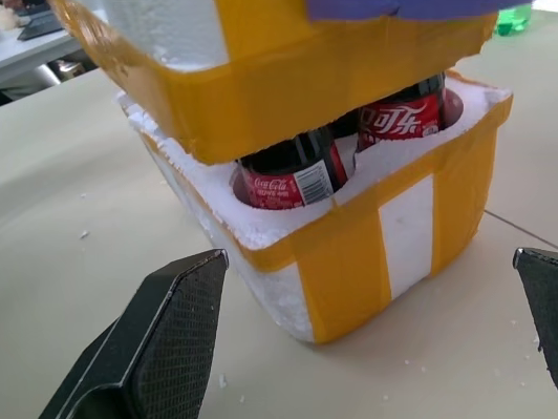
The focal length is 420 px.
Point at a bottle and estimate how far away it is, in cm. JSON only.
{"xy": [411, 112], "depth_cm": 20.6}
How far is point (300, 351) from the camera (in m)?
0.246
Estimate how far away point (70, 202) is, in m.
0.427
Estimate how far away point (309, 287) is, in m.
0.198
